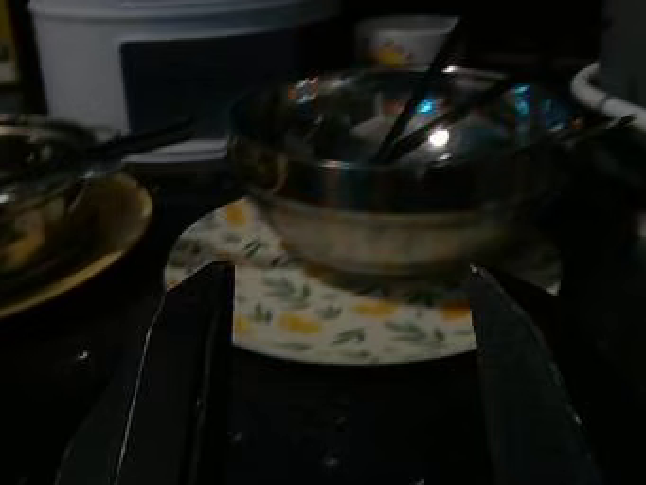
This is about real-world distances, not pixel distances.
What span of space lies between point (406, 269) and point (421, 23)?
320 millimetres

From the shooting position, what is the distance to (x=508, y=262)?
365 mm

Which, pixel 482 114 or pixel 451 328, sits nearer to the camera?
pixel 451 328

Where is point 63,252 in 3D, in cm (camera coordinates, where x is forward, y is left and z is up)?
(38.1, 13.2, -0.5)

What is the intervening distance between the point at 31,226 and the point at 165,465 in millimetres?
316

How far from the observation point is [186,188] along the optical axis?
19.28 inches

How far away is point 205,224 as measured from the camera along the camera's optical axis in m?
0.419

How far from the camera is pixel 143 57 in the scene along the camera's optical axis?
0.494m

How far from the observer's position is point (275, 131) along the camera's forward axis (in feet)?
1.293

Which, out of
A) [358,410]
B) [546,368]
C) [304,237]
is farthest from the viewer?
[304,237]

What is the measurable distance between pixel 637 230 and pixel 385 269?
0.598ft

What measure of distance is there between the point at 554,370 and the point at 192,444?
0.039 metres

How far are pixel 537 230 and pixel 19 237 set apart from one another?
0.854 ft

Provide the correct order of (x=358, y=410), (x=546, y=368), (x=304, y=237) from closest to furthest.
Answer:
(x=546, y=368) < (x=358, y=410) < (x=304, y=237)

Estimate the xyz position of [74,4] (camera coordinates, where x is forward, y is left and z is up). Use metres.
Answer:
(0.487, 0.166, 0.159)

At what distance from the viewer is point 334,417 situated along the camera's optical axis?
11.21 inches

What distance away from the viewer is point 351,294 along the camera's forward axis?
1.147 ft

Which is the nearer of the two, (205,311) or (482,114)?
(205,311)

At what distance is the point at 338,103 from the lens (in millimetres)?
418

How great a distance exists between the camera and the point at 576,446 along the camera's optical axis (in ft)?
0.249

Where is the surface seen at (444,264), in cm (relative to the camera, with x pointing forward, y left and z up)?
(33.5, -5.2, -0.9)

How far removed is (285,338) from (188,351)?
0.771 feet

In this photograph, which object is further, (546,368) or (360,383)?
(360,383)
